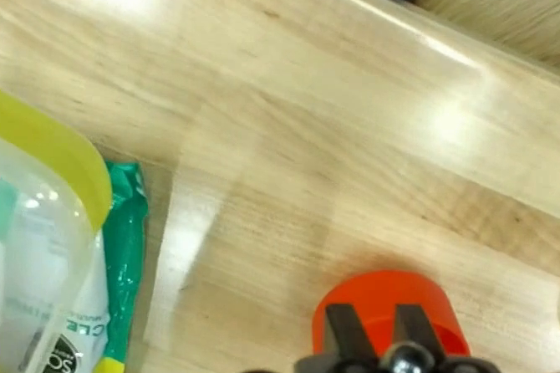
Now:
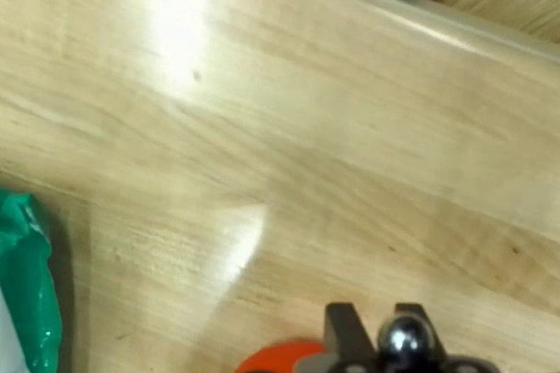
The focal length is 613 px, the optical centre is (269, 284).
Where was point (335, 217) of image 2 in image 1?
[381, 190]
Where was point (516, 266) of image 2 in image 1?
[516, 232]
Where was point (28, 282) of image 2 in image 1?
[124, 237]
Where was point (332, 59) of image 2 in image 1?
[392, 66]
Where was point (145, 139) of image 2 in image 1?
[230, 121]
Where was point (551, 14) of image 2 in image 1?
[510, 32]
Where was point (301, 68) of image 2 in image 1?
[367, 72]
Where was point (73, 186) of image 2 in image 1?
[161, 158]
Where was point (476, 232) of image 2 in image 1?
[489, 205]
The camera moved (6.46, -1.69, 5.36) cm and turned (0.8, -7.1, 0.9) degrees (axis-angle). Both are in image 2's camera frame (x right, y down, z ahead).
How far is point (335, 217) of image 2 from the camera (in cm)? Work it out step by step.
Same point in image 1: (381, 190)
Lens distortion: small
Corrected for the turn = (381, 190) rotated by (-0.8, 7.1, -0.9) degrees = (460, 194)
Parallax in x = 460 − 335 = 125 px
Pixels from centre = 460 − 269 = 191 px
Depth = (focal length × move right − pixels from centre × move ahead) / parallax = (613 × 6.46 − 191 × 5.36) / 125 = (3959.98 − 1023.76) / 125 = 2936.22 / 125 = 23.5 cm
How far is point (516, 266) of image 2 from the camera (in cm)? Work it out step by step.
Same point in image 1: (516, 232)
Lens distortion: small
Corrected for the turn = (516, 232) rotated by (-0.8, 7.1, -0.9) degrees = (608, 233)
Parallax in x = 608 − 516 = 92 px
Pixels from centre = 608 − 269 = 339 px
Depth = (focal length × move right − pixels from centre × move ahead) / parallax = (613 × 6.46 − 339 × 5.36) / 92 = (3959.98 − 1817.04) / 92 = 2142.94 / 92 = 23.3 cm
